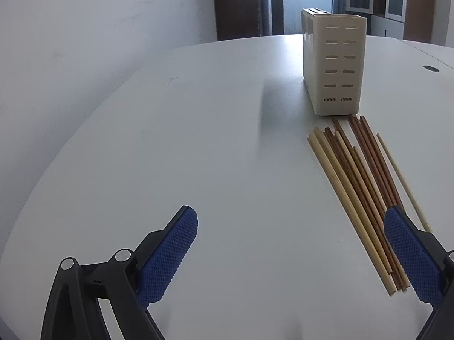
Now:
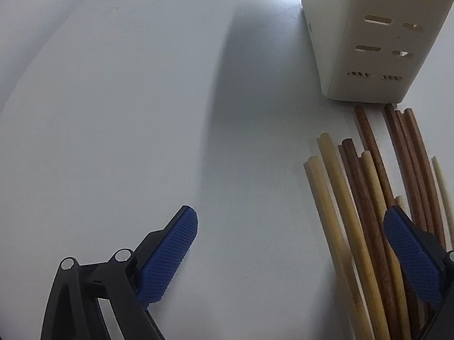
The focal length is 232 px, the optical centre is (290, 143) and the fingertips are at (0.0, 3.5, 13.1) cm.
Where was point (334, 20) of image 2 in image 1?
[314, 77]
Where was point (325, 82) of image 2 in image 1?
[315, 107]
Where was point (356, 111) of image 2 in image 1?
[332, 119]
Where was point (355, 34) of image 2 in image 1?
[322, 80]
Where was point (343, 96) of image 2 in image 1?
[324, 112]
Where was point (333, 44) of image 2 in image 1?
[315, 88]
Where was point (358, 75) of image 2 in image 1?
[329, 100]
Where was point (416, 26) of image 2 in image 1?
[350, 70]
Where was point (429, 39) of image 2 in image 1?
[358, 76]
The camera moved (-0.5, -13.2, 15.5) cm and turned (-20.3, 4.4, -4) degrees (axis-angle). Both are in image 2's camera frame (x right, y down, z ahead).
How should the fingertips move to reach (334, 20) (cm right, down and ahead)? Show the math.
Match in image 1: (314, 77)
Lens distortion: too large to triangulate
Depth by eye ≈ 13.1 cm
Right of the camera ≈ 2.7 cm
Down from the camera ≈ -7.9 cm
From the fingertips = (right, down, depth) - fingertips = (2.7, -7.9, 13.1) - (0.0, 3.5, 13.1) = (2.7, -11.4, 0.0) cm
Between the fingers? no
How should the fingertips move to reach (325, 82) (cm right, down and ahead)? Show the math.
Match in image 1: (315, 107)
Lens distortion: small
Corrected for the turn = (315, 107) rotated by (20.3, -4.4, 4) degrees = (305, 16)
Parallax in y = 16 - 82 = -66 px
Pixels from centre = 16 - 143 = -127 px
Depth = (focal length × move down - pixels from centre × move ahead) / parallax = (232 × (-13.2) - (-127) × 15.5) / (-66) = (-3062.4 - (-1968.5)) / (-66) = -1093.9 / (-66) = 16.6 cm
Right of the camera ≈ 2.5 cm
Down from the camera ≈ -4.5 cm
From the fingertips = (right, down, depth) - fingertips = (2.5, -4.5, 16.6) - (0.0, 3.5, 13.1) = (2.5, -8.0, 3.5) cm
Between the fingers? no
